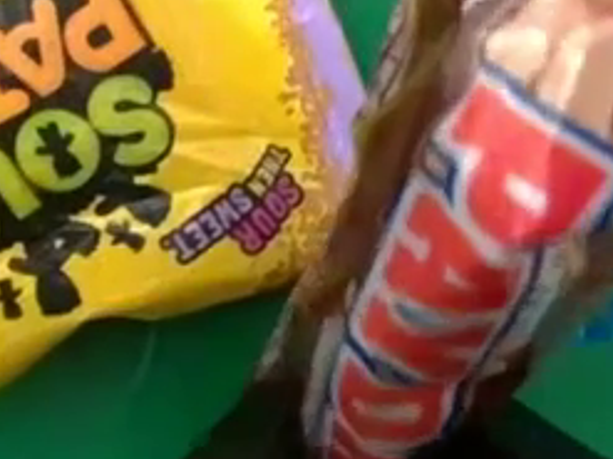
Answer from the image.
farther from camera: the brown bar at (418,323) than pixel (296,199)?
No.

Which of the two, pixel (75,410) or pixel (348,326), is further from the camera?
pixel (75,410)

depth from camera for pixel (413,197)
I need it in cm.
6.2

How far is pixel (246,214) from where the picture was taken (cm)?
9.7

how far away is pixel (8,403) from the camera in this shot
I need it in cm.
10.7

